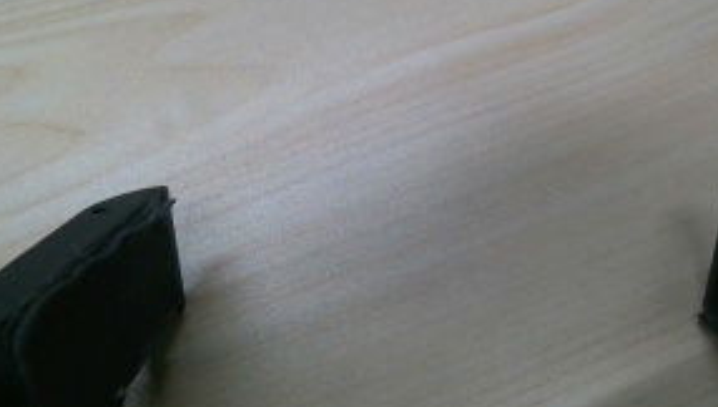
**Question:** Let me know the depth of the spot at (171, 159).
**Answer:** 11.3 cm

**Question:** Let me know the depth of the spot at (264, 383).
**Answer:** 9.5 cm

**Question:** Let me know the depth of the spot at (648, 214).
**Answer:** 10.3 cm

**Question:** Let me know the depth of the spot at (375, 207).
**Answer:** 10.7 cm

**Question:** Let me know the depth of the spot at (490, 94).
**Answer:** 11.6 cm

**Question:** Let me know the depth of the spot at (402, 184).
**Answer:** 10.9 cm

